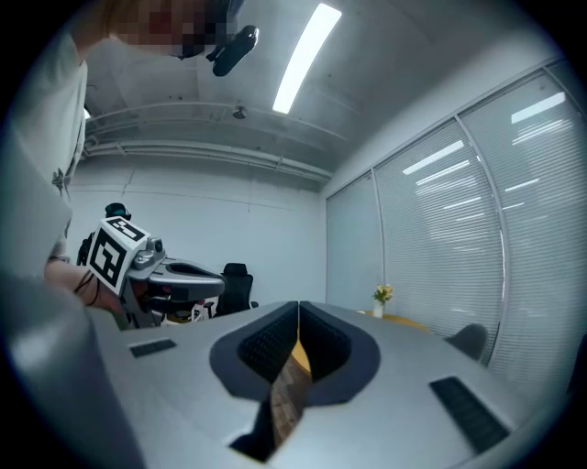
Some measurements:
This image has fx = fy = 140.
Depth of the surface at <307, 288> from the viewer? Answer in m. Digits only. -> 2.298
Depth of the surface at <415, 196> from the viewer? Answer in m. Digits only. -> 1.013
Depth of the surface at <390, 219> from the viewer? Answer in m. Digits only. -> 1.270
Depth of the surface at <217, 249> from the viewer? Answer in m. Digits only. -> 1.960
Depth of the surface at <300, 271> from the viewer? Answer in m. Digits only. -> 2.312
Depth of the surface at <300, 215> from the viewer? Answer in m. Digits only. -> 2.509
